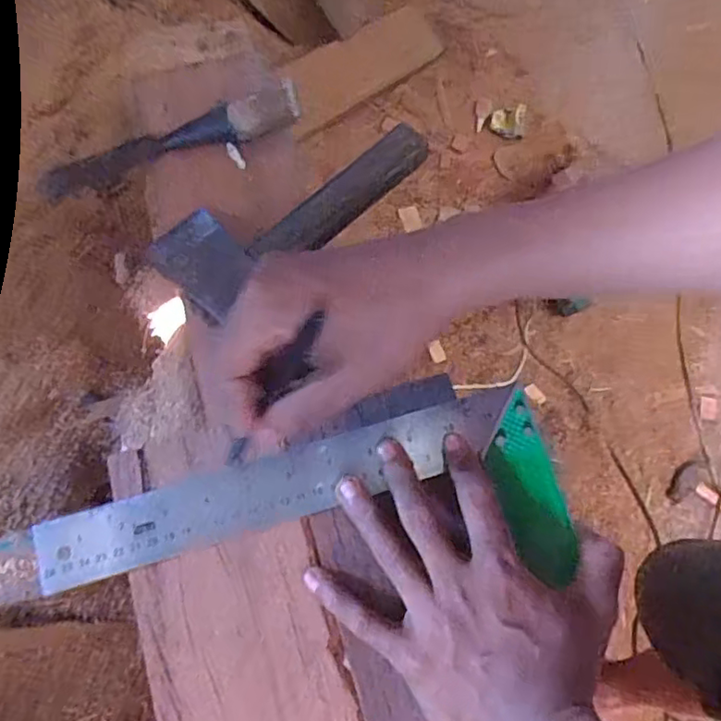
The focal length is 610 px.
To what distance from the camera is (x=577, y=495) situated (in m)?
1.197

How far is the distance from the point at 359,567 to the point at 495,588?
8.2 centimetres

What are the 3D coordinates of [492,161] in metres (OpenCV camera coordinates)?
(0.312, -0.471, 1.439)

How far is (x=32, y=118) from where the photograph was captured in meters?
0.933

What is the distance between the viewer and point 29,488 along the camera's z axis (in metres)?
0.731

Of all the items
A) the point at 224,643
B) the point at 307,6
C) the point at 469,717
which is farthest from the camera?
the point at 307,6

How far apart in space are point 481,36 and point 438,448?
1463 millimetres

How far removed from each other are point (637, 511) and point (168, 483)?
3.518 ft

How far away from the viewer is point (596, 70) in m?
1.658

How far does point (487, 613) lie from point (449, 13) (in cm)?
153.4

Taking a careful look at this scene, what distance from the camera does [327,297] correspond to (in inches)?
10.36

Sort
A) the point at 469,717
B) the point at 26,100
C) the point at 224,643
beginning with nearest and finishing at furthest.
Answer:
the point at 469,717 → the point at 224,643 → the point at 26,100

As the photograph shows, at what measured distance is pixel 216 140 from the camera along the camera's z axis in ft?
1.763

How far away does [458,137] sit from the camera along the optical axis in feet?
4.688

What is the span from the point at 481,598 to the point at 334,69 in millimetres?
1287

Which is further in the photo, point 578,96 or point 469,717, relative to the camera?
point 578,96

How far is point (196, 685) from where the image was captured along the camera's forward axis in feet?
1.113

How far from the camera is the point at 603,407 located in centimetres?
125.3

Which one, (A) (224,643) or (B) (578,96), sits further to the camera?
(B) (578,96)

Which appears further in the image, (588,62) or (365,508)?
(588,62)

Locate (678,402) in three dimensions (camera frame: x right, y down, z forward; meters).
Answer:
(0.662, 0.087, 1.264)

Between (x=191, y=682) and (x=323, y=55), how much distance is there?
1.291 metres

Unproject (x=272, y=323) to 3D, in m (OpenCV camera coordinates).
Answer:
(-0.039, -0.016, 0.267)
